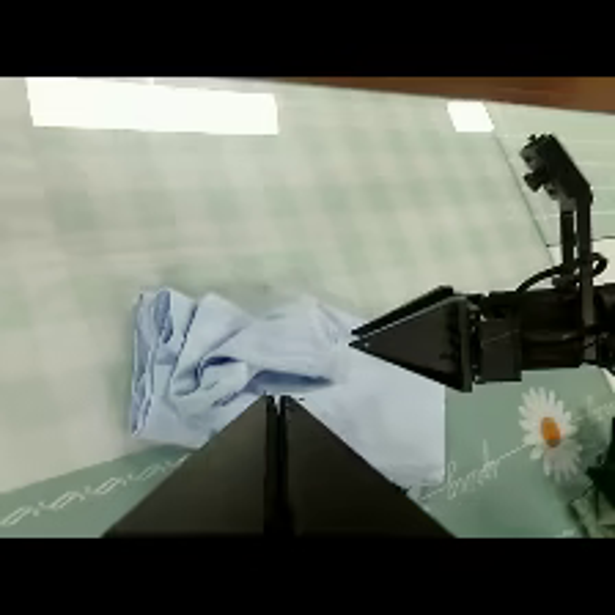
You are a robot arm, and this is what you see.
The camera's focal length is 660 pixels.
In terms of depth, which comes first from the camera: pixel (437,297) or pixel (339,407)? Pixel (437,297) is nearer.
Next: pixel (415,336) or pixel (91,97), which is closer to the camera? Pretty sure it's pixel (415,336).
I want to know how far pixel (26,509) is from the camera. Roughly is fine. Pixel (26,509) sits about 45 cm away.
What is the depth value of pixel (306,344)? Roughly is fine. Approximately 64 cm.
